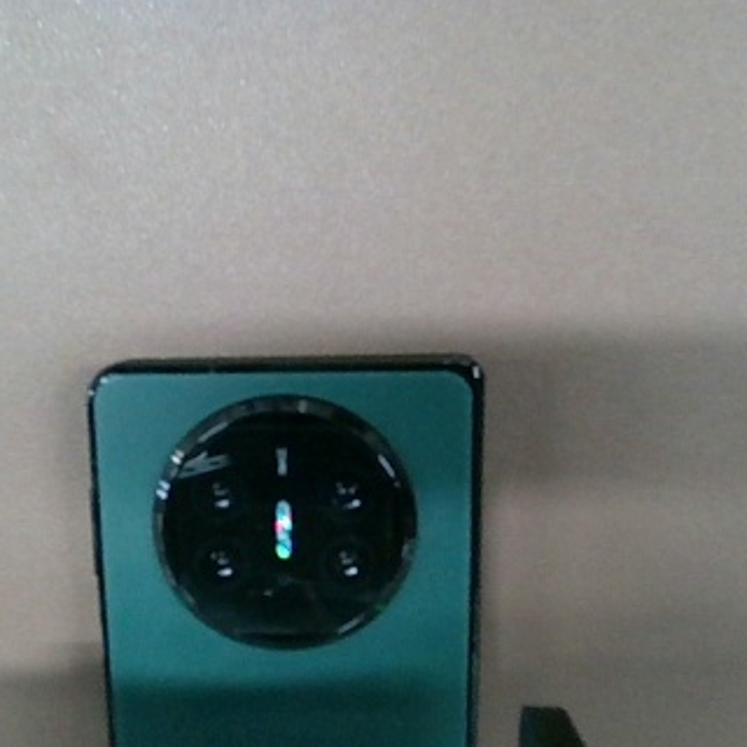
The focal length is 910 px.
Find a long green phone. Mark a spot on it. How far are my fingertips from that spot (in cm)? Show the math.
Where the fingertips would meet: at (261, 729), depth ≈ 16.4 cm
Long green phone: at (285, 507), depth ≈ 15.8 cm
Ahead = object depth - fingertip depth = 15.8 - 16.4 = -0.6 cm
Right of the fingertips ≈ 0.5 cm
Down from the fingertips ≈ -4.1 cm
Straight-line distance = sqrt(ahead^2 + right^2 + down^2) = sqrt((-0.6)^2 + 0.5^2 + (-4.1)^2) = 4.2 cm
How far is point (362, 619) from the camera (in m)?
0.163
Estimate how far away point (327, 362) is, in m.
0.160
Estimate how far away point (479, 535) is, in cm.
16.5
